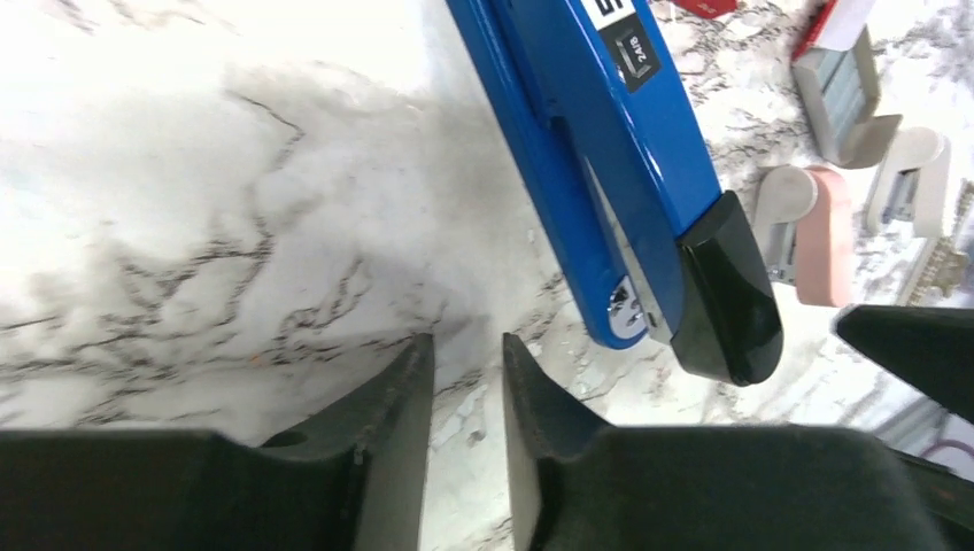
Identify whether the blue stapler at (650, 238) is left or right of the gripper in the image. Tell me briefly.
The blue stapler lies to the gripper's right.

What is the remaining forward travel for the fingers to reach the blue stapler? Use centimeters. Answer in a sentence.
The forward offset of the blue stapler from the gripper's fingertips along the gripper's pointing direction is 1.5cm.

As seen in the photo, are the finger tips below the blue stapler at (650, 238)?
Yes.

